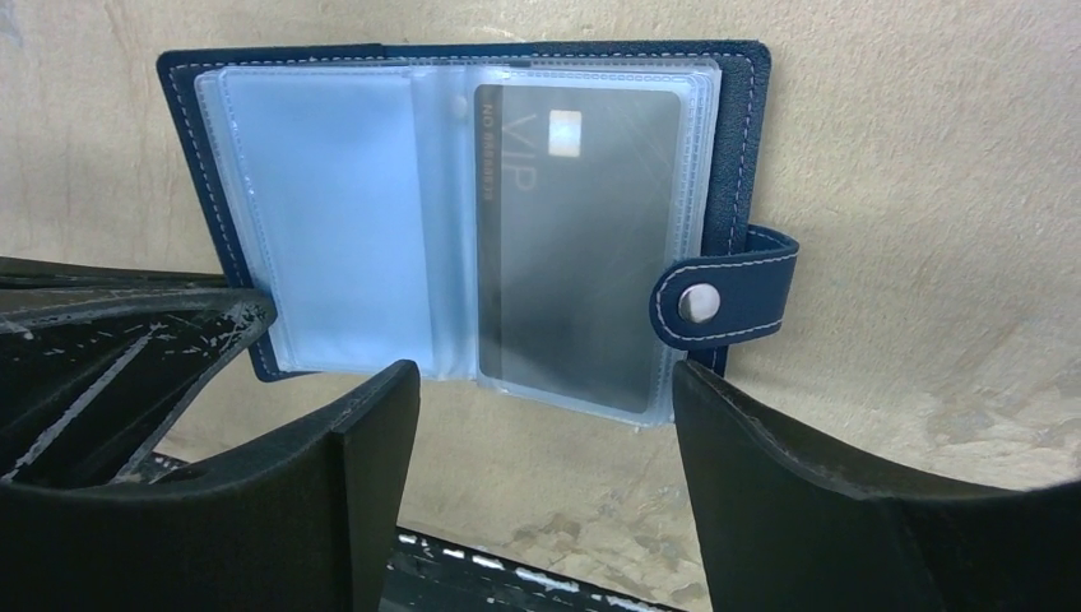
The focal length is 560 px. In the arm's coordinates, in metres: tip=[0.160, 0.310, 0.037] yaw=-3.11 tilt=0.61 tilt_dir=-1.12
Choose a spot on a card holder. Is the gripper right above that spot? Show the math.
Card holder: at (501, 287)
Where the gripper would land: (558, 351)
Gap right in the image ≈ -0.017 m
Gap up in the image ≈ 0.019 m
Image right, in the arm's axes = (cos(yaw), sin(yaw)) = (cos(-3.11), sin(-3.11)) = (-1.000, -0.032)
Image up, in the arm's axes = (-sin(yaw), cos(yaw)) = (0.032, -1.000)
Move = gap right · image right + gap up · image up = -0.017 · (-1.000, -0.032) + 0.019 · (0.032, -1.000) = (0.018, -0.018) m
Target = tip + move = (0.160, 0.310) + (0.018, -0.018) = (0.178, 0.292) m
Length of the move = √(0.018² + (-0.018)²) = 0.025 m
Lined up (within 0.02 m)? 0.025 ≥ 0.02, so no
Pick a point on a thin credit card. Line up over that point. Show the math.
Thin credit card: at (575, 145)
Where the gripper would land: (558, 351)
Gap right in the image ≈ 0.005 m
Gap up in the image ≈ 0.058 m
Image right, in the arm's axes = (cos(yaw), sin(yaw)) = (cos(-3.11), sin(-3.11)) = (-1.000, -0.032)
Image up, in the arm's axes = (-sin(yaw), cos(yaw)) = (0.032, -1.000)
Move = gap right · image right + gap up · image up = 0.005 · (-1.000, -0.032) + 0.058 · (0.032, -1.000) = (-0.003, -0.058) m
Target = tip + move = (0.160, 0.310) + (-0.003, -0.058) = (0.157, 0.252) m
Length of the move = √((-0.003)² + (-0.058)²) = 0.058 m
Already lined up (within 0.02 m)? 0.058 ≥ 0.02, so no
